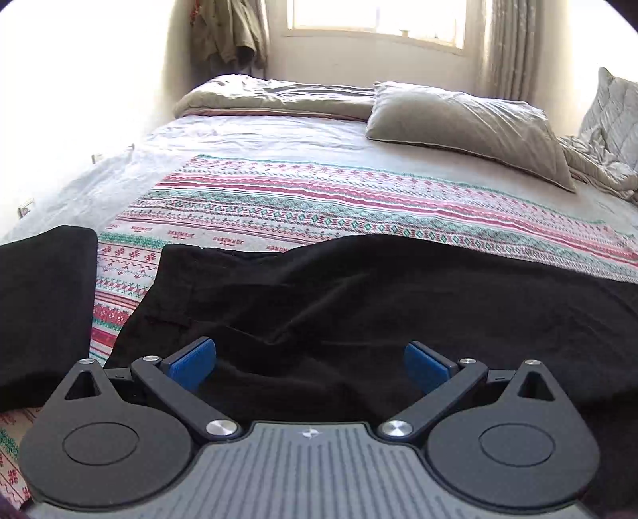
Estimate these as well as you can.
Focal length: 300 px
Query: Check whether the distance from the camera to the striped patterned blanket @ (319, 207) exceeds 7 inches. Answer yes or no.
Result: Yes.
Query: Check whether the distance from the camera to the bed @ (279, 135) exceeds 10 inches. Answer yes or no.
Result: Yes.
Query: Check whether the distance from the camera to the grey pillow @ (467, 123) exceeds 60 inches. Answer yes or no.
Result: No.
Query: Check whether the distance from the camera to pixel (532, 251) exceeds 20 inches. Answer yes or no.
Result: No.
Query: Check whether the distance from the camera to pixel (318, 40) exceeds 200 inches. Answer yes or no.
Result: No.
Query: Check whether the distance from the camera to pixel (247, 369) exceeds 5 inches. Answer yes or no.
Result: Yes.
